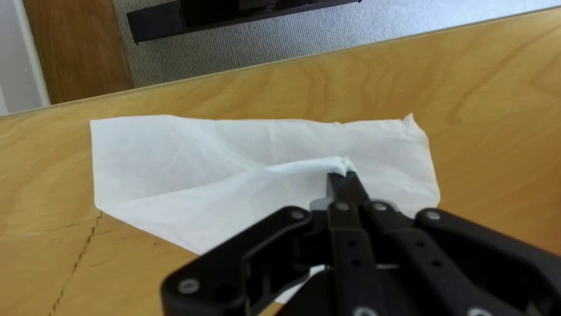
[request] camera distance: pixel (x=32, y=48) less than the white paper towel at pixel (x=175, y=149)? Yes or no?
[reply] No.
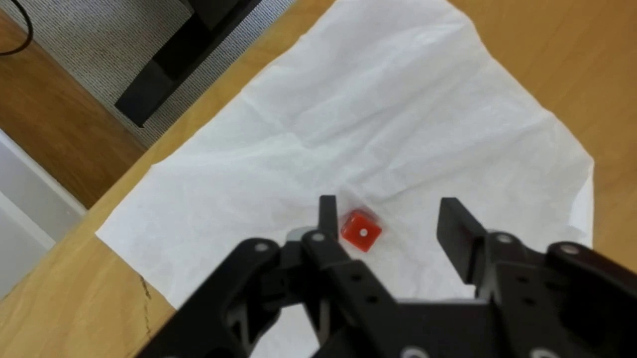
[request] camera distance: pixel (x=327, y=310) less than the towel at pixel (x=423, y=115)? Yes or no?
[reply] Yes.
